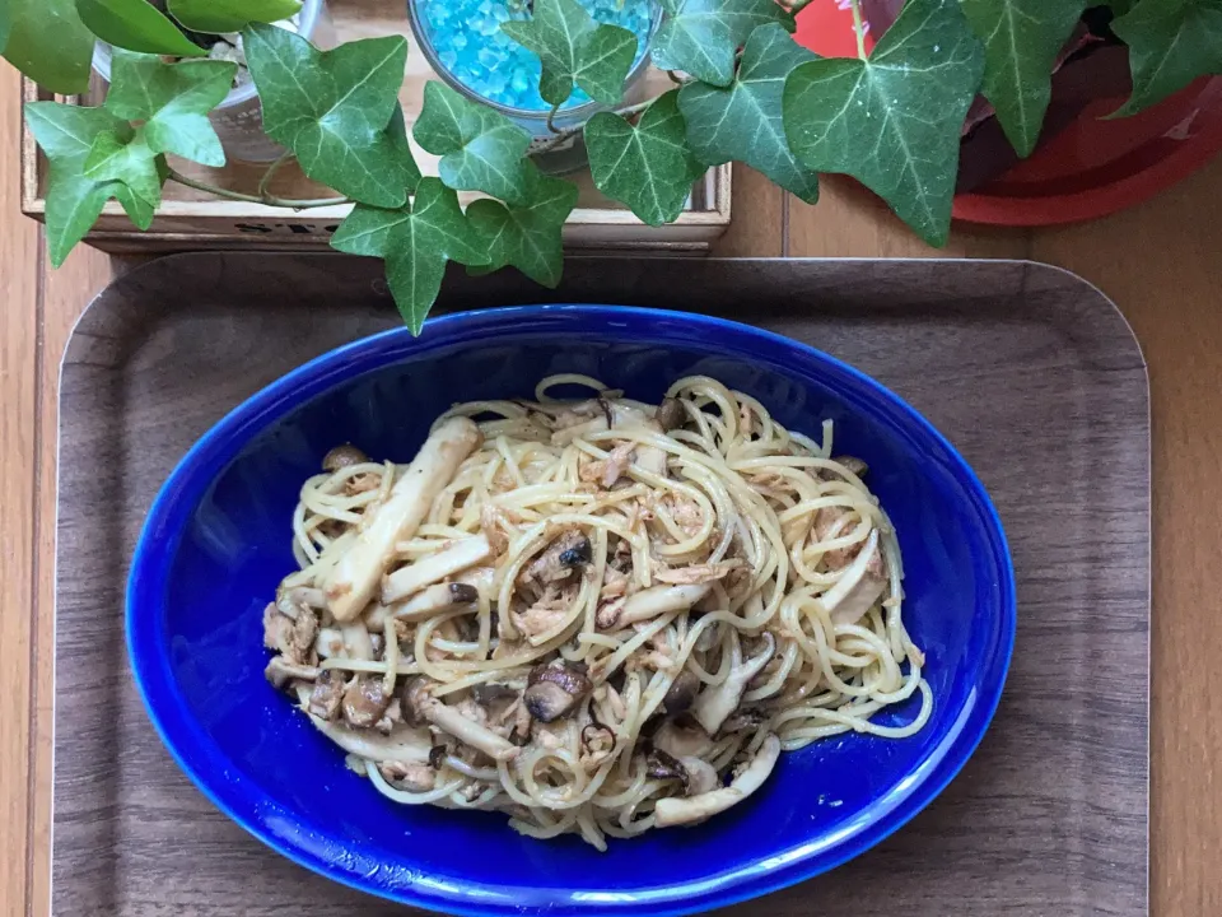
10 cm of clearance, enough for the cooked pasta at pixel (x=596, y=610)? No
Which one's further back, the sliced mushroom at pixel (x=399, y=517) or the green ivy leaf at pixel (x=336, y=110)? The sliced mushroom
For real, which is bigger: the sliced mushroom at pixel (x=399, y=517) or the wooden crate edge at pixel (x=321, y=219)? The wooden crate edge
What is the real-world size of the green ivy leaf at pixel (x=336, y=110) at its longest? Report lengths in centimetres. 5.5 cm
